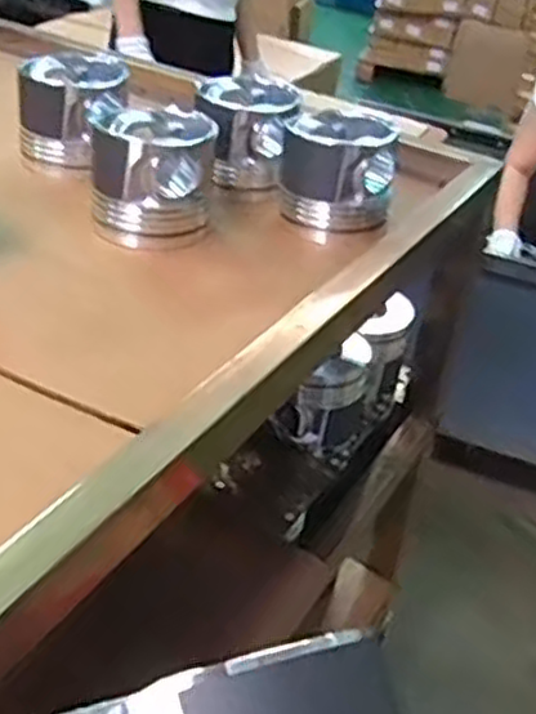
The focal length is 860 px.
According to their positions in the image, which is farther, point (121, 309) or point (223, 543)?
point (223, 543)

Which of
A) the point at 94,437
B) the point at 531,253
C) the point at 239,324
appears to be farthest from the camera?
the point at 531,253

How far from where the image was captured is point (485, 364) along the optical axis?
5.883 feet

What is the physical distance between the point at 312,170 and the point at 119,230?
0.523ft

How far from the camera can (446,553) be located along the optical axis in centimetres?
184.4

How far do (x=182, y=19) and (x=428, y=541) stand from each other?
1.243 meters

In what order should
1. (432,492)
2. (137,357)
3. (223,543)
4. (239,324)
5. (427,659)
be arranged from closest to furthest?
(137,357) < (239,324) < (223,543) < (427,659) < (432,492)

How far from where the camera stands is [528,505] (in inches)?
78.56

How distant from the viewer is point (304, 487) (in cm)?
77.8

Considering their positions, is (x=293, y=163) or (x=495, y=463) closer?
(x=293, y=163)

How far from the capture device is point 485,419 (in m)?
1.866

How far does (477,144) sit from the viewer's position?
7.414 ft

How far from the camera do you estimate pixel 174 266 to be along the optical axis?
64.9 centimetres

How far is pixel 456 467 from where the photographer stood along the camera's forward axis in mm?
2023

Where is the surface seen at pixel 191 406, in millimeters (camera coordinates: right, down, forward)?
(-44, 28, 494)

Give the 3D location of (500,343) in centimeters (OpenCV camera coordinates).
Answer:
(47.8, -2.9, 176.0)

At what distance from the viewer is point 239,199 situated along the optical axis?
0.759 meters

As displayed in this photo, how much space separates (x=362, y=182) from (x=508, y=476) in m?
1.519

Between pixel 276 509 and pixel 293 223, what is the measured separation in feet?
0.795

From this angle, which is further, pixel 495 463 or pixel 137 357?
pixel 495 463

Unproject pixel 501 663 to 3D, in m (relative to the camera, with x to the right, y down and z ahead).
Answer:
(0.452, 0.588, 1.695)

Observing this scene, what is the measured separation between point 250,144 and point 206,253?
0.120 metres

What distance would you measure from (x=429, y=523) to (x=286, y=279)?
1324 mm
